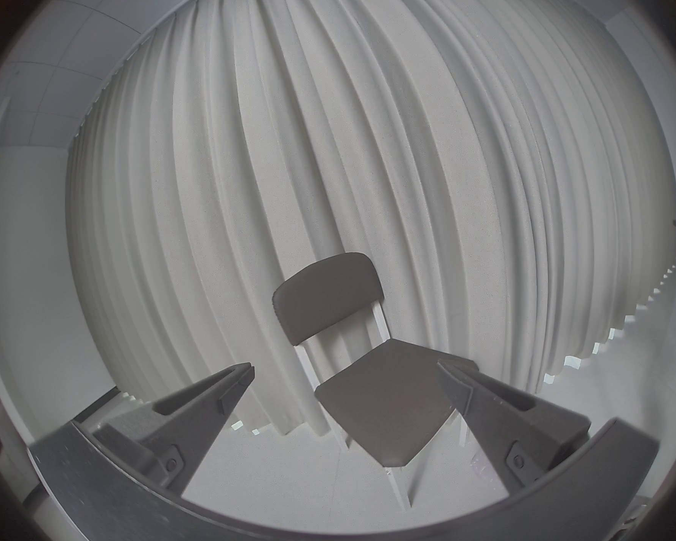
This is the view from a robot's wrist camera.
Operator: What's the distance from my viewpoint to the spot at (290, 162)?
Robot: Around 60.2 cm
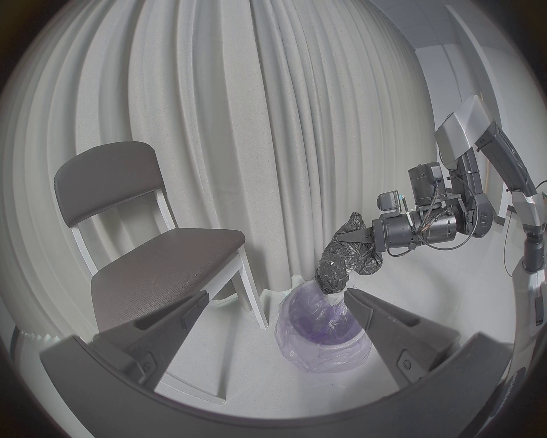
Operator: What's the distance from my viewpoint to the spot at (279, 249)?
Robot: Around 60.9 cm
